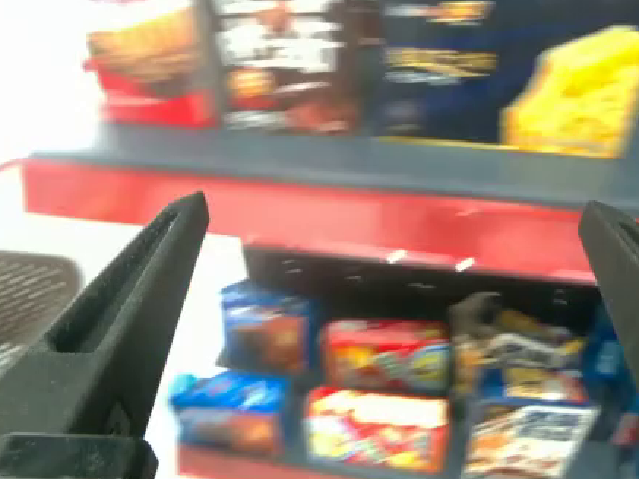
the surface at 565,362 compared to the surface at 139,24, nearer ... The surface at 139,24
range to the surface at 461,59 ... 0.284 metres
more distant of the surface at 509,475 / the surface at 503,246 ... The surface at 509,475
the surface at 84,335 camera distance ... 0.086 metres
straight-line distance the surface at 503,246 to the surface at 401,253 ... 0.057 metres
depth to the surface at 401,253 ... 0.276 metres
